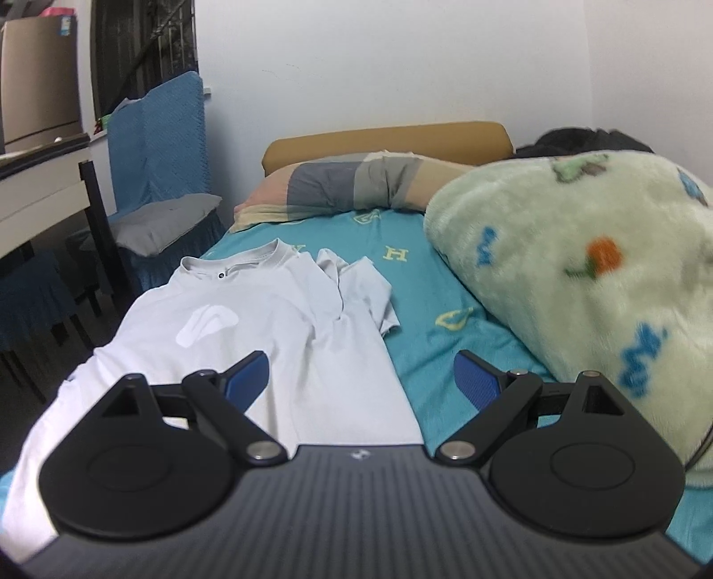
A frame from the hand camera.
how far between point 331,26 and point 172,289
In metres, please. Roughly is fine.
Best guess: 1.03 m.
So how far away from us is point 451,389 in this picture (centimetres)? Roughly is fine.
It's 31 cm away.
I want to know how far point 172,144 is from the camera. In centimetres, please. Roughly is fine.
Around 104 cm.
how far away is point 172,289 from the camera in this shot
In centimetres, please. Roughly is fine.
I'd say 52 cm.
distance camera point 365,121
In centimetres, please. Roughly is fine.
I'd estimate 109 cm.
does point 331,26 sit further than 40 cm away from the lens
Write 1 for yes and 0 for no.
1
